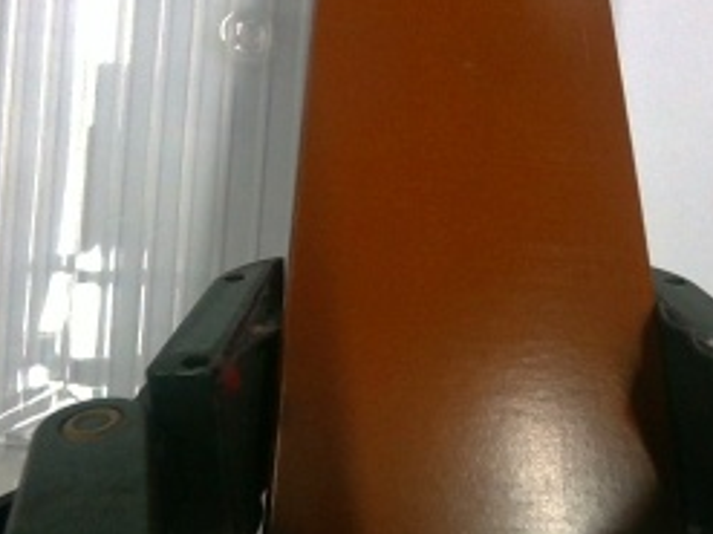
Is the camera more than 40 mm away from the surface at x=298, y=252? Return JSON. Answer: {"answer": true}
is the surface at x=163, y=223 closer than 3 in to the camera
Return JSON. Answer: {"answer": false}
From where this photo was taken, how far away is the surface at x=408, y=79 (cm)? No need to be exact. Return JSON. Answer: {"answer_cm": 10}
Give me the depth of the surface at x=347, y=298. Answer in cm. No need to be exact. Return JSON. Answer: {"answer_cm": 9}
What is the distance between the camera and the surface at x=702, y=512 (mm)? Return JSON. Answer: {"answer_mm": 75}
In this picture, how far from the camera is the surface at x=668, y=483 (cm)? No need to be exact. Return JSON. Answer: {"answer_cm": 8}
